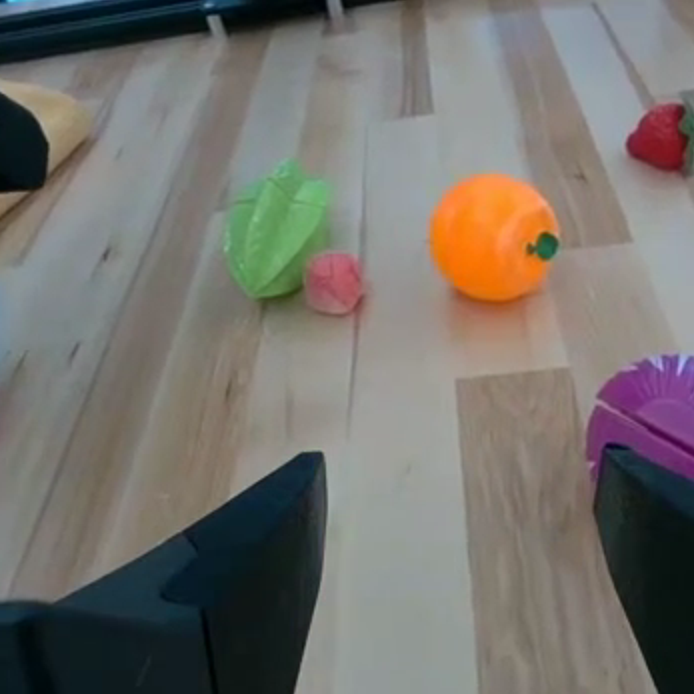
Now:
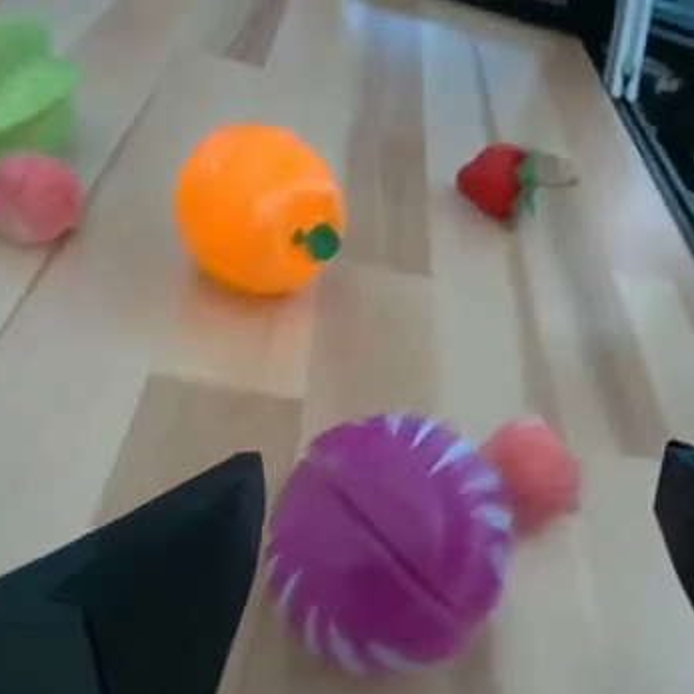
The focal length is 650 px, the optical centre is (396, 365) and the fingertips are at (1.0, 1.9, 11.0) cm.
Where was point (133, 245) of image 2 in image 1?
[405, 291]
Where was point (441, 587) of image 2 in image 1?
out of view
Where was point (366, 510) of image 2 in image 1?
[660, 426]
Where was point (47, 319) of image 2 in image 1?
[374, 361]
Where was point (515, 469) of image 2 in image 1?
out of view
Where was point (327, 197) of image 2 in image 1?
[541, 212]
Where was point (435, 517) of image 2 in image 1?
out of view
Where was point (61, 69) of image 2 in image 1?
[314, 184]
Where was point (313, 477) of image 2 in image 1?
[610, 415]
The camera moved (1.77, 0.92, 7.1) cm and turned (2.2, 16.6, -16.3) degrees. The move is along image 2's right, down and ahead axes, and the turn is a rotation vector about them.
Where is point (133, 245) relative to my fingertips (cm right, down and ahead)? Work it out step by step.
Match in image 1: (405, 291)
Lens distortion: small
Without the rotation = (405, 291) rotated by (-2.2, -16.6, 16.3) degrees = (233, 292)
Parallax in x = 233 - 133 = 100 px
Pixels from centre = 233 - 396 = -163 px
Depth = (focal length * move right - pixels from centre * move ahead) / parallax = (650 * 1.77 - (-163) * 7.1) / 100 = (1150.5 - (-1157.3)) / 100 = 2307.8 / 100 = 23.1 cm
Right of the camera = (x - centre x) * depth / focal length = (133 - 396) * 23.1 / 650 = -9.3 cm
Down from the camera = (y - centre y) * depth / focal length = (245 - 365) * 23.1 / 650 = -4.3 cm
From the fingertips = (right, down, depth) - fingertips = (-9.3, -4.3, 23.1) - (1.0, 1.9, 11.0) = (-10.3, -6.2, 12.1) cm
Between the fingers? no
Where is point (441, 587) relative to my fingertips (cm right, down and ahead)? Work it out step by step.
Match in image 1: out of view, so can't triangulate
Depth by eye: about 12.5 cm
Right of the camera = (x - centre x) * depth / focal length = (441 - 396) * 12.5 / 650 = 0.9 cm
Down from the camera = (y - centre y) * depth / focal length = (587 - 365) * 12.5 / 650 = 4.3 cm
From the fingertips = (right, down, depth) - fingertips = (0.9, 4.3, 12.5) - (1.0, 1.9, 11.0) = (-0.1, 2.4, 1.5) cm
Between the fingers? no
